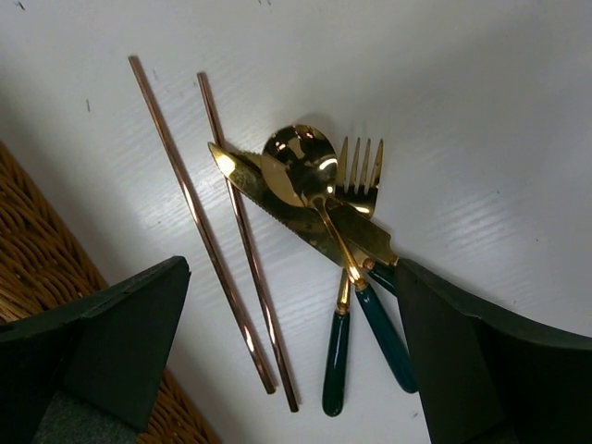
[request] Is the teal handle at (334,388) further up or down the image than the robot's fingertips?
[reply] The teal handle at (334,388) is further down in the image.
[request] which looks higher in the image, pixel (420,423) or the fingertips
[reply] The fingertips are higher in the image.
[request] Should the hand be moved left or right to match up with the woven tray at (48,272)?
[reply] Left!
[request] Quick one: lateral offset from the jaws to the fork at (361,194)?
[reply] Maybe 1.5 in right.
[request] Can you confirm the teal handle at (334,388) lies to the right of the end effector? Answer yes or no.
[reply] Yes
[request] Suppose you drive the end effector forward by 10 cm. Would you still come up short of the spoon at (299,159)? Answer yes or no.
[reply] No
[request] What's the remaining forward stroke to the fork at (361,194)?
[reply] Roughly 2.4 in.
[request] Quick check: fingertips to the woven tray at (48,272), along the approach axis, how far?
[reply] Around 1.1 in to go.
